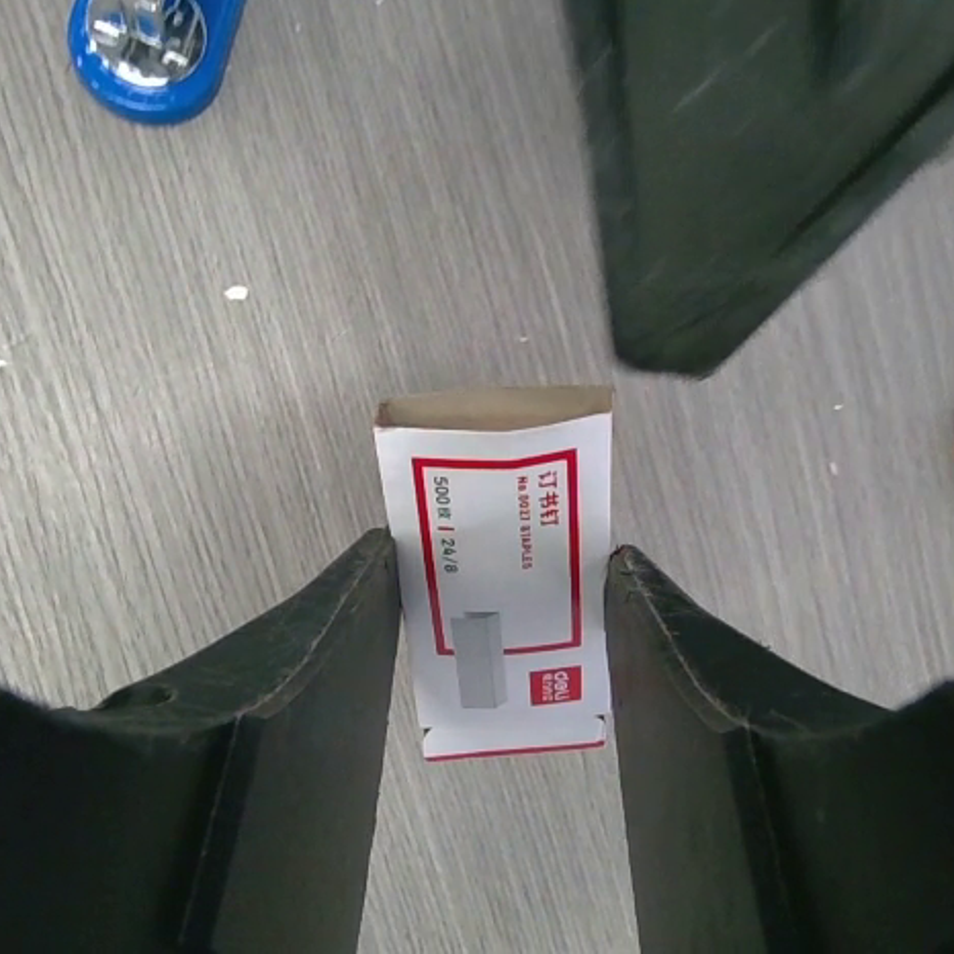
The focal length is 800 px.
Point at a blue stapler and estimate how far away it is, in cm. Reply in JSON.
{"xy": [152, 33], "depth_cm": 19.5}
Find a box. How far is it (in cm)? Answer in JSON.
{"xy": [494, 473], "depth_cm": 12.9}
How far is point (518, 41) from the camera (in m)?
0.24
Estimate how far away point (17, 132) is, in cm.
20.3
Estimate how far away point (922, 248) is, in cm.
29.5
